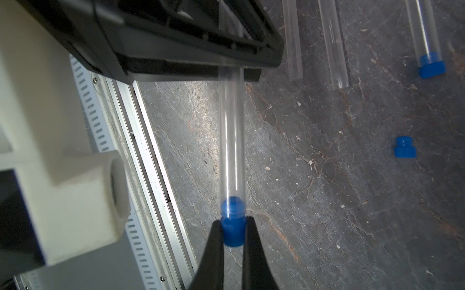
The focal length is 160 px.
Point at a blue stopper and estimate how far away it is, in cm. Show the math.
Pixel: (404, 151)
Edges: (405, 136), (405, 157)
Apparent size = 157 - 136 = 21 px
Physical size ≈ 2.1 cm
Distance = focal length × physical size / apparent size = 160 × 2.1 / 21 = 16.0 cm
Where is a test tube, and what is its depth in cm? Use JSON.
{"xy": [233, 220], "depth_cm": 8.8}
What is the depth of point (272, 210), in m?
0.230
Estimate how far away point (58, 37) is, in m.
0.064
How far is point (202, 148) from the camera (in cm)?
24.6
